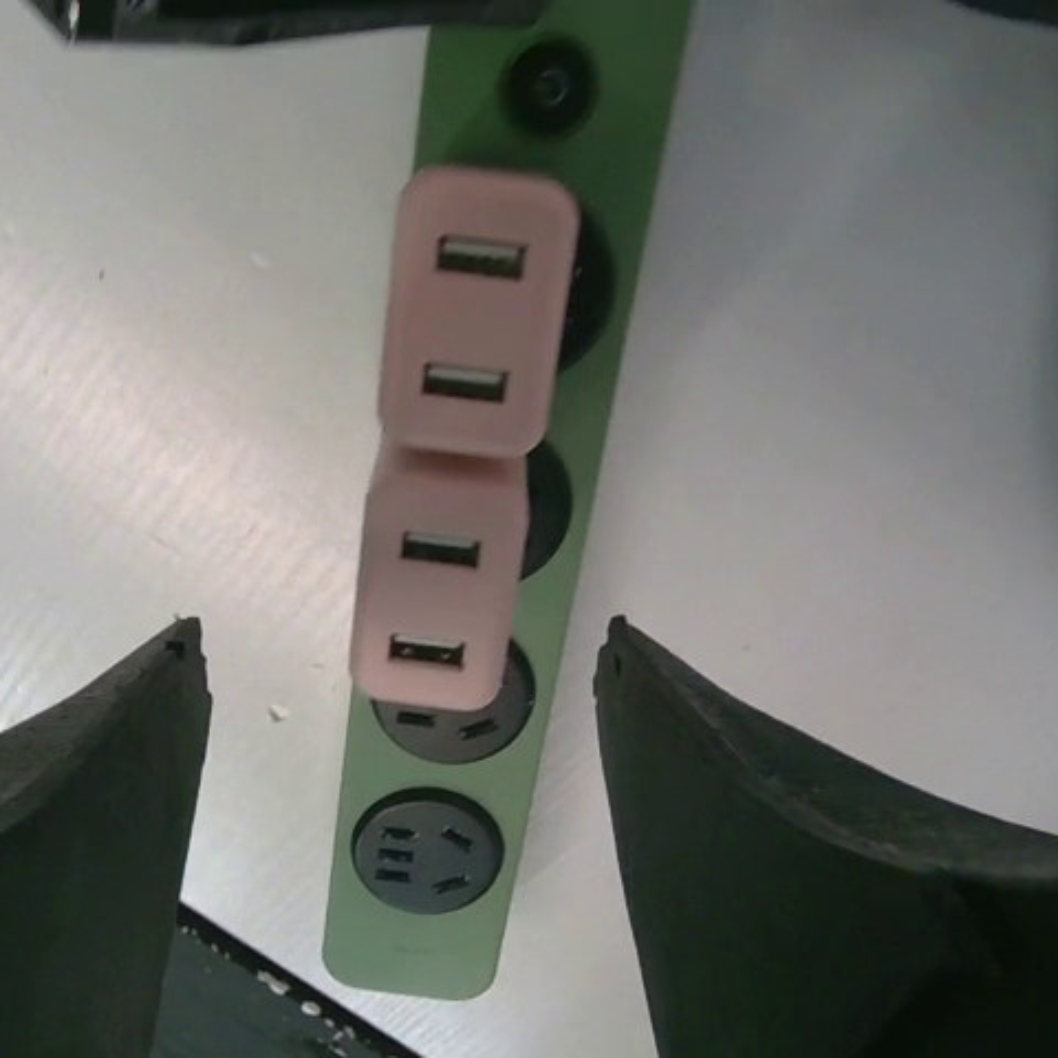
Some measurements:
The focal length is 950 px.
**Question:** Tell me which of the socket located at (428, 838) and the long power strip located at (545, 104) is more distant from the lens.
**Answer:** The socket.

**Question:** Length of the straight line joining the socket located at (428, 838) and the long power strip located at (545, 104)? Roughly is fine.
**Answer:** 6 inches.

